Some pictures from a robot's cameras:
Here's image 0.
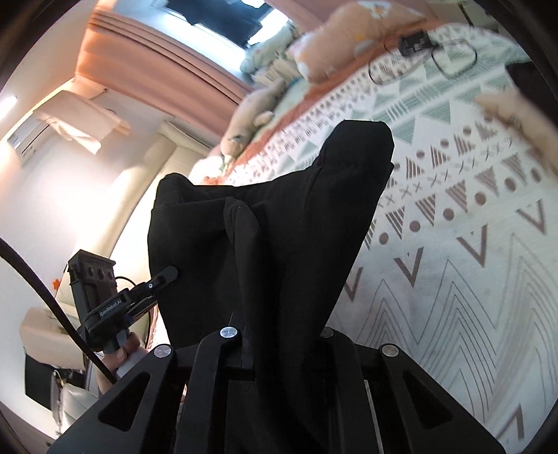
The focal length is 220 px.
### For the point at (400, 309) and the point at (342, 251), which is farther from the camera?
point at (400, 309)

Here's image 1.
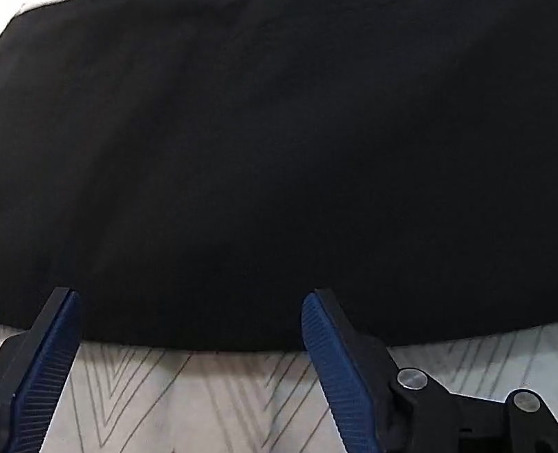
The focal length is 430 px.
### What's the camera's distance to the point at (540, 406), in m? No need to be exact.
0.08

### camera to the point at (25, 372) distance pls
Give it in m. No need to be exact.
0.08

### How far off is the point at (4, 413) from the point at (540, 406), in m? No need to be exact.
0.11

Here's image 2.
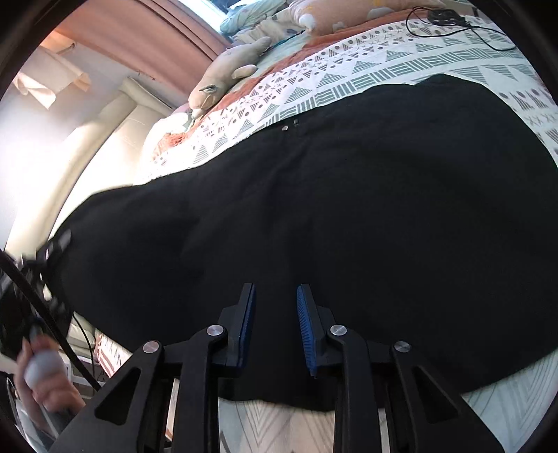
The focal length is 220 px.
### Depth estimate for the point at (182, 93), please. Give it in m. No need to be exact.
1.26

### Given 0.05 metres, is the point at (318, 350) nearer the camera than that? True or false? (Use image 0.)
False.

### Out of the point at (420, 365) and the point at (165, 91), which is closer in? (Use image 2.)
point at (420, 365)

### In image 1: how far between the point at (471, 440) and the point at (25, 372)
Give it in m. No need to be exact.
0.09

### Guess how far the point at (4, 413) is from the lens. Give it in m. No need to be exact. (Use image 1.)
0.07

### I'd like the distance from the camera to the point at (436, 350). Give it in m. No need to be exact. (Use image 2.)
0.11

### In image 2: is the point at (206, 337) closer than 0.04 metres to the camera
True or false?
False.

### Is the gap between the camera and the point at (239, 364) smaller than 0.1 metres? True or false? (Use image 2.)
True.

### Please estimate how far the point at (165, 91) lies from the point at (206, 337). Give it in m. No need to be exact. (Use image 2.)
1.80

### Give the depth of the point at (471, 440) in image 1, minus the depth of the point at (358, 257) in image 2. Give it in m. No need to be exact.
-0.10

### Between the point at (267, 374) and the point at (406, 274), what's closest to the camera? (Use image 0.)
point at (267, 374)

